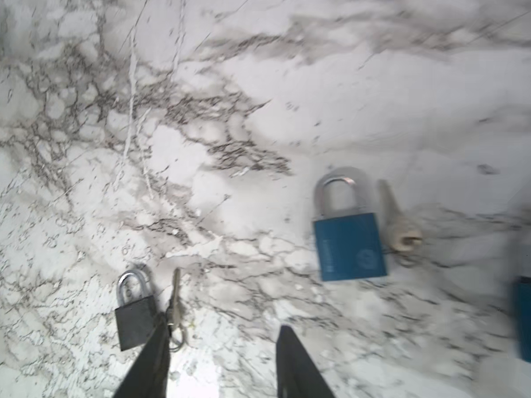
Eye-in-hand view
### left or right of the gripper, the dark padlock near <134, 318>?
left

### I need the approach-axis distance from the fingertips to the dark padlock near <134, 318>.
approx. 8.6 centimetres

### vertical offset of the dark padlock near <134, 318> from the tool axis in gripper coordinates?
9.6 centimetres down

